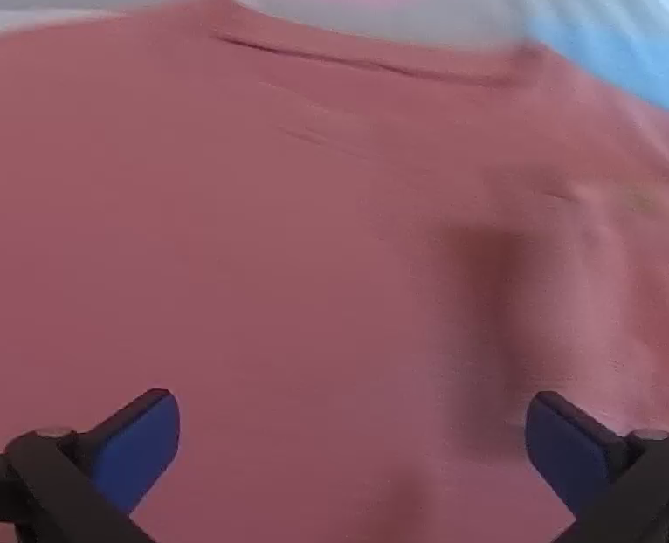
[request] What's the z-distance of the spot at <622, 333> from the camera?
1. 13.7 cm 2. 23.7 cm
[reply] 2
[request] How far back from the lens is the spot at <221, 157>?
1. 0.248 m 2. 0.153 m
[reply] 1
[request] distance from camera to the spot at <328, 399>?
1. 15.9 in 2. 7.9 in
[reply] 2
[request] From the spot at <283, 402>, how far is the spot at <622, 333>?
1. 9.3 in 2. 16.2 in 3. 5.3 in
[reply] 3
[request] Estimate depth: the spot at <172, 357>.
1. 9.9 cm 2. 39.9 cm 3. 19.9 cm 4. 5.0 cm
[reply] 3
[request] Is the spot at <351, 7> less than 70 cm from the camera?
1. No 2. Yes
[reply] 2
